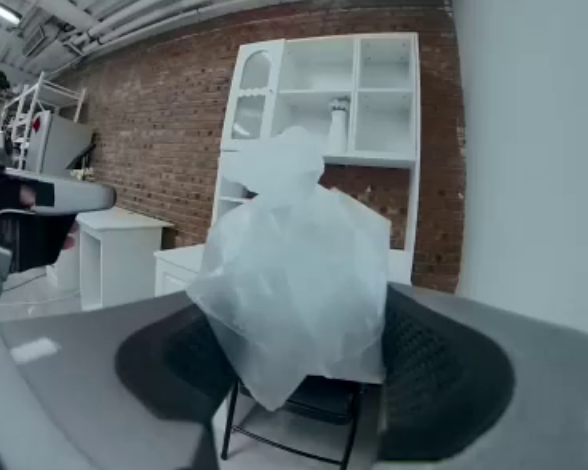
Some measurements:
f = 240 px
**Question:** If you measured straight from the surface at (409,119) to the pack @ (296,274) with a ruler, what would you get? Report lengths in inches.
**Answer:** About 46.8 inches

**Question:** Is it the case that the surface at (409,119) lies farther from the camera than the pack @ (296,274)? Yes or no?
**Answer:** Yes

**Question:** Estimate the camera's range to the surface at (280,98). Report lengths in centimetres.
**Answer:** About 109.6 centimetres

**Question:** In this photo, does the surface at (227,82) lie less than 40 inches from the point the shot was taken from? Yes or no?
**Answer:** No

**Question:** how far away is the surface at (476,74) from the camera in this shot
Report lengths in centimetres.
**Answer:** About 79.9 centimetres

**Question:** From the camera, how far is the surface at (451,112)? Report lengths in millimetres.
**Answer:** About 1047 millimetres

